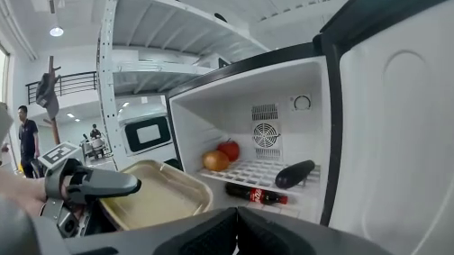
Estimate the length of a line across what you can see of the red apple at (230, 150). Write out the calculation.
Actual size ≈ 7.5 cm
Opposite edges: (222, 142), (238, 157)
Size in the image = sqrt((238 - 222)^2 + (157 - 142)^2) = 22 px
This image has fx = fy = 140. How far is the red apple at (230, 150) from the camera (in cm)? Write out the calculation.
Distance from the camera = focal length * actual size / size in the image = 140 * 7.5 / 22 = 47.7 cm
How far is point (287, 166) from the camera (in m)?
0.39
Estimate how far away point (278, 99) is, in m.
0.39
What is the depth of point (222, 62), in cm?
109.0
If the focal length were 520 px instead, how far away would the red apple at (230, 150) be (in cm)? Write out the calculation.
Distance from the camera = focal length * actual size / size in the image = 520 * 7.5 / 22 = 177.3 cm
